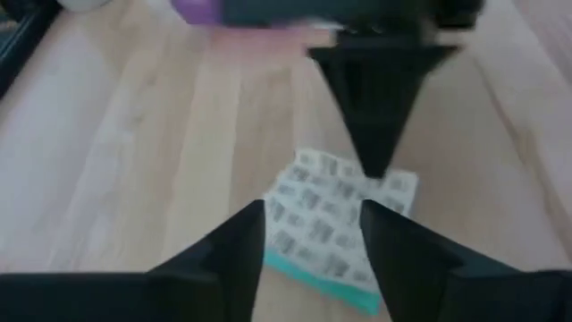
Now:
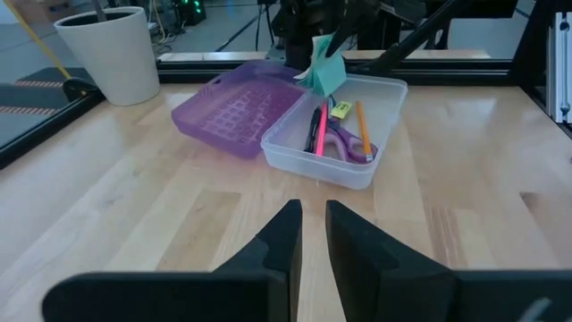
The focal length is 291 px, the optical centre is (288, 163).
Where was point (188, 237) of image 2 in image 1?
[250, 132]
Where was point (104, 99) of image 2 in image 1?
[60, 9]
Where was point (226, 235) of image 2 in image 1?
[295, 118]
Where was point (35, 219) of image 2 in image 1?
[62, 159]
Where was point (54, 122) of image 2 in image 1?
[15, 49]
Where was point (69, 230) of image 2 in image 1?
[107, 160]
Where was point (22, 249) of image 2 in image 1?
[68, 192]
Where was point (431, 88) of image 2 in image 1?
out of view
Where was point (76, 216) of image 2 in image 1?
[107, 144]
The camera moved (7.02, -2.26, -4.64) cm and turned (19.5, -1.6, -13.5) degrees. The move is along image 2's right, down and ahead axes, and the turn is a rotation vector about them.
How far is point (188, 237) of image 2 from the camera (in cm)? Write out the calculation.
In image 1: (250, 132)
Lens distortion: small
Corrected for the turn = (250, 132) rotated by (-19.5, 1.6, 13.5) degrees = (254, 224)
Disparity in x = 254 - 188 = 66 px
Pixels from centre = 254 - 288 = -34 px
Depth = (focal length * move right - pixels from centre * move ahead) / disparity = (291 * 7.02 - (-34) * (-4.64)) / 66 = (2042.82 - 157.76) / 66 = 1885.06 / 66 = 28.6 cm
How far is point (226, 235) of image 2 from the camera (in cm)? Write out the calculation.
In image 1: (295, 118)
Lens distortion: small
Corrected for the turn = (295, 118) rotated by (-19.5, 1.6, 13.5) degrees = (302, 221)
Disparity in x = 302 - 226 = 76 px
Pixels from centre = 302 - 288 = 14 px
Depth = (focal length * move right - pixels from centre * move ahead) / disparity = (291 * 7.02 - 14 * (-4.64)) / 76 = (2042.82 - (-64.96)) / 76 = 2107.78 / 76 = 27.7 cm
